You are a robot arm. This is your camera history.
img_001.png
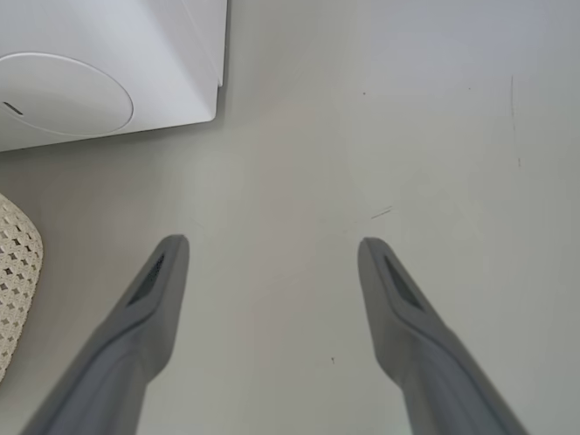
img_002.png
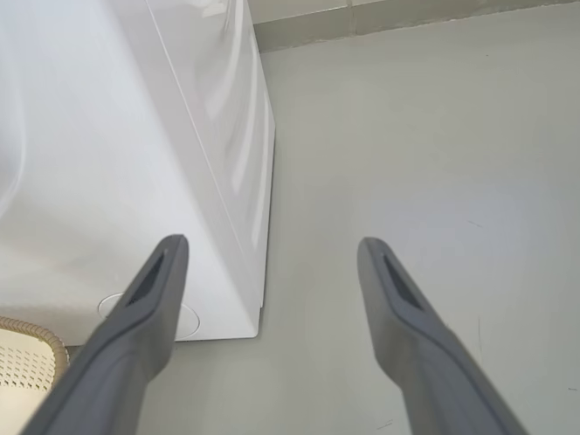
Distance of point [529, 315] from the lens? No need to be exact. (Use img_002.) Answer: ~47 centimetres
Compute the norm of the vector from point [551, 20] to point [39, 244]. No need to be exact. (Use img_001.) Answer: ~46 centimetres
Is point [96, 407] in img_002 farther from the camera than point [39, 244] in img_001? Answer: nope
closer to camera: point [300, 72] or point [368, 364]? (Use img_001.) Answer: point [368, 364]
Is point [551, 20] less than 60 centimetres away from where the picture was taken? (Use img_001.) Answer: yep
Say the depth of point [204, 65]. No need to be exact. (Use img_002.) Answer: ~36 centimetres
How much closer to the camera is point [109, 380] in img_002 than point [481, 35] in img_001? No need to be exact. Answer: 29 centimetres
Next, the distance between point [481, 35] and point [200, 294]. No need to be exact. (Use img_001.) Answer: ~31 centimetres
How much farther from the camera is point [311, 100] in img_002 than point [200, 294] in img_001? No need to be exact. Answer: 48 centimetres
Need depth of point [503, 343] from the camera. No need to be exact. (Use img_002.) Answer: ~46 centimetres
